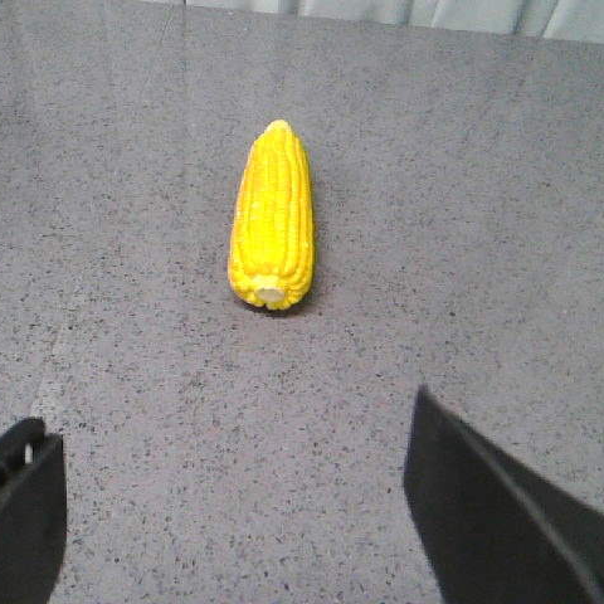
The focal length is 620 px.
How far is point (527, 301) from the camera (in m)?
0.402
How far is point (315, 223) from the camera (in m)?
0.445
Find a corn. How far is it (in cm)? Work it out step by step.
Position in the image: (272, 225)
Opposite edges: (236, 210), (312, 217)
Apparent size = sqrt((312 - 236)**2 + (217 - 210)**2) = 76 px
Real size ~ 4.8 cm
Distance from the camera = focal length * real size / apparent size = 620 * 4.8 / 76 = 39.2 cm
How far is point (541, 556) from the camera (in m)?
0.070
